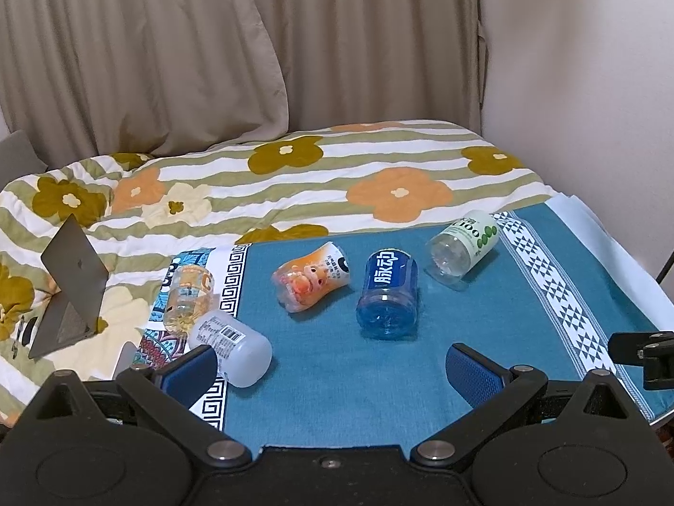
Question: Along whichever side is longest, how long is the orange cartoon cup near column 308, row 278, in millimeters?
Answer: 90 millimeters

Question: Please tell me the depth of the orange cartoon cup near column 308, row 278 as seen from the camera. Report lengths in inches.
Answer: 15.8 inches

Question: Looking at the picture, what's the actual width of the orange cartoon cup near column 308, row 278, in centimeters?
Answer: 5.2 centimeters

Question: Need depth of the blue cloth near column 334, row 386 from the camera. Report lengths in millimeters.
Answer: 351 millimeters

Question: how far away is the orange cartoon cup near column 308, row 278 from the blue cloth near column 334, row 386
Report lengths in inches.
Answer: 4.9 inches

